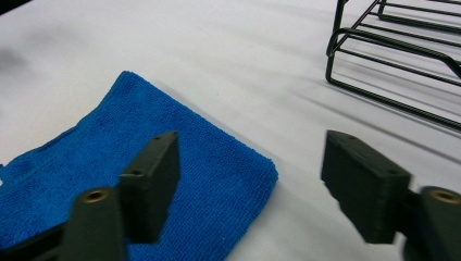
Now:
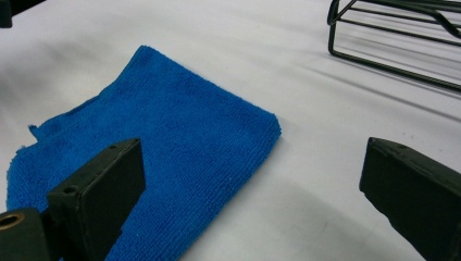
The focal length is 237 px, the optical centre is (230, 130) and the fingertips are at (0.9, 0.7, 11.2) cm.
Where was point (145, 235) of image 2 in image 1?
out of view
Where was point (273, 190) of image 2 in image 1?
[271, 246]
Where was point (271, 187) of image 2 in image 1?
[269, 242]
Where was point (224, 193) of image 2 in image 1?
[217, 256]
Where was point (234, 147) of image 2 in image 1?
[227, 197]
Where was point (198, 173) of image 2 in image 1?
[187, 231]
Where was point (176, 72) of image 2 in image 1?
[162, 103]
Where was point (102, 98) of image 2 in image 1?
[80, 130]
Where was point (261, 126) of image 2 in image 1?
[256, 173]
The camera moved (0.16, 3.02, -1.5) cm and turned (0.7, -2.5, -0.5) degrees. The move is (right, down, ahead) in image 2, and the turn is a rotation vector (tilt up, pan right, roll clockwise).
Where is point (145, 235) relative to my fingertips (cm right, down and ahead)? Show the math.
Match in image 1: out of view, so can't triangulate
Estimated depth ≈ 13.3 cm
Right of the camera = (x − centre x) × depth / focal length = (145 − 230) × 13.3 / 237 = -4.8 cm
Down from the camera = (y − centre y) × depth / focal length = (235 − 130) × 13.3 / 237 = 5.9 cm
From the fingertips = (right, down, depth) − fingertips = (-4.8, 5.9, 13.3) − (0.9, 0.7, 11.2) = (-5.7, 5.2, 2.1) cm
Between the fingers? no
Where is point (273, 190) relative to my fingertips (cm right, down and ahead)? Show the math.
Match in image 1: (271, 246)
Lens distortion: small
Without the rotation = (271, 246) rotated by (-0.7, 2.5, 0.5) degrees = (281, 251)
Parallax in y = 251 − 190 = 61 px
Pixels from centre = 251 − 130 = 121 px
Depth = (focal length × move down − pixels from centre × move ahead) / parallax = (237 × 3.02 − 121 × (-1.5)) / 61 = (715.74 − (-181.5)) / 61 = 897.24 / 61 = 14.7 cm
Right of the camera = (x − centre x) × depth / focal length = (273 − 230) × 14.7 / 237 = 2.7 cm
Down from the camera = (y − centre y) × depth / focal length = (190 − 130) × 14.7 / 237 = 3.7 cm
From the fingertips = (right, down, depth) − fingertips = (2.7, 3.7, 14.7) − (0.9, 0.7, 11.2) = (1.8, 3.0, 3.5) cm
Between the fingers? no
